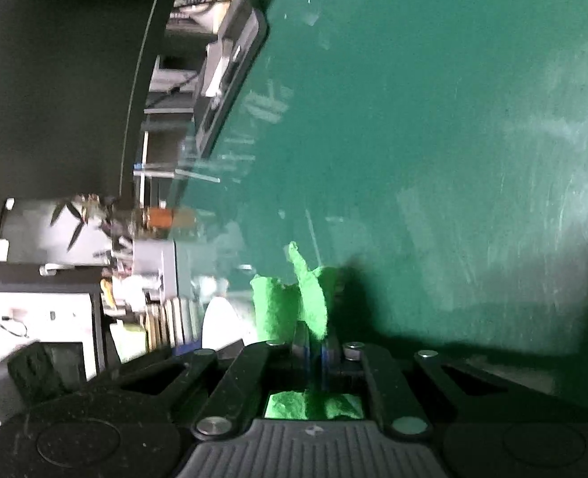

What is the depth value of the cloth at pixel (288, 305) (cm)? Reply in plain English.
About 14.9 centimetres from the camera.

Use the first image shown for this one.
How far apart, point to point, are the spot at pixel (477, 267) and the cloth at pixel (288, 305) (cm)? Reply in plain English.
Around 8.4 centimetres, point to point.

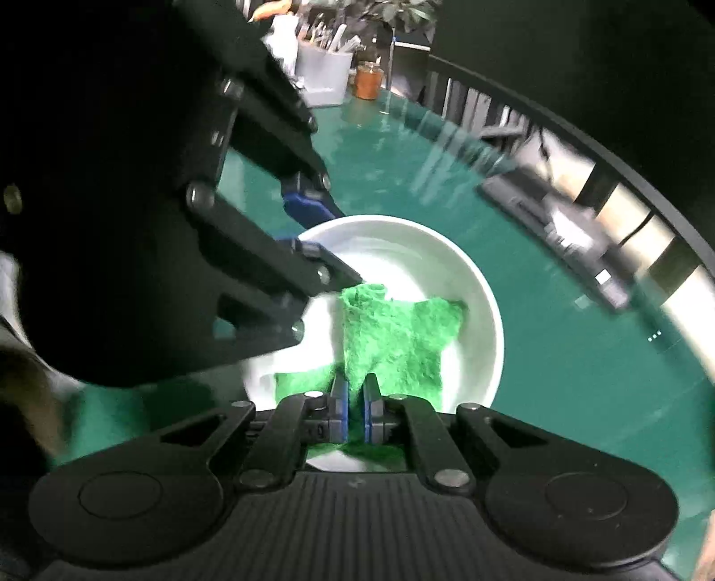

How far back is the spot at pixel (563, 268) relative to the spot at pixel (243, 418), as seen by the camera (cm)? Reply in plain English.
About 29.7 centimetres further away.

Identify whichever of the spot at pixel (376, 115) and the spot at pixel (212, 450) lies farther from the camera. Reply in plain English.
The more distant is the spot at pixel (376, 115).

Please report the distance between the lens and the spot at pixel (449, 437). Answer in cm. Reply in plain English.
I'd say 7.3 centimetres.

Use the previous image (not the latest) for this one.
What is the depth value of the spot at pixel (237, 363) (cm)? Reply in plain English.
About 8.2 centimetres from the camera.

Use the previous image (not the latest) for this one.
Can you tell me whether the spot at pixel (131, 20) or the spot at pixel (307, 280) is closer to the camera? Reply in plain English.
The spot at pixel (307, 280) is nearer.

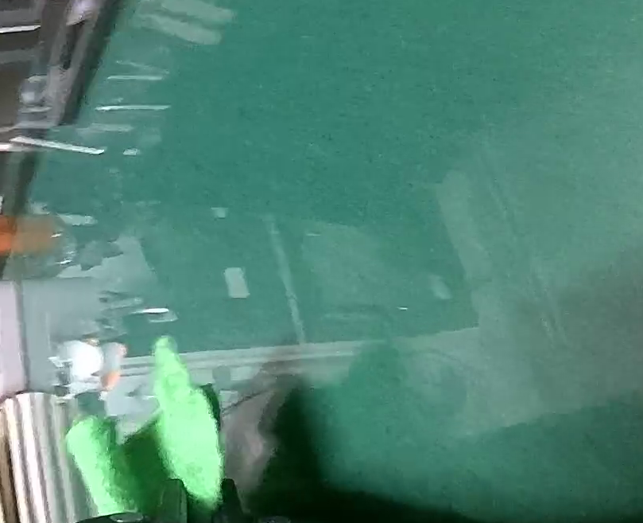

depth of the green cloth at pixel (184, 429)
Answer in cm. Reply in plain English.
It's 13.9 centimetres away.

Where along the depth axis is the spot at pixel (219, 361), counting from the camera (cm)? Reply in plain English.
Looks like 21.8 centimetres.

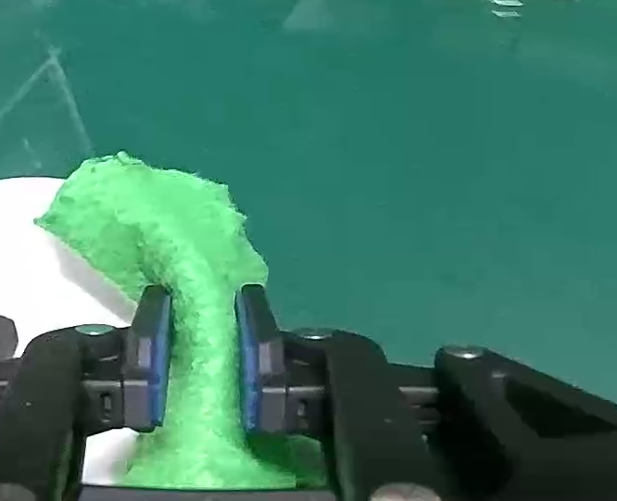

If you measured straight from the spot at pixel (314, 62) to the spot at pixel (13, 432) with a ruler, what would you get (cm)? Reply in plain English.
roughly 25.3 centimetres

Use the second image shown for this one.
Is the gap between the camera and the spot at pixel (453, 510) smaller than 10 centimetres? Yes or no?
Yes.

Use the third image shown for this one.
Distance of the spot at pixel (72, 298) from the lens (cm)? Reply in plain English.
Somewhere near 39.8 centimetres.

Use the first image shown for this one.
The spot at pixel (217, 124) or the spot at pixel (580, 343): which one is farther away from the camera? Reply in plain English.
The spot at pixel (217, 124) lies farther out.

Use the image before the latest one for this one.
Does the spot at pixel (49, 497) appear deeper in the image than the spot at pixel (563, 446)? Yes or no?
Yes.

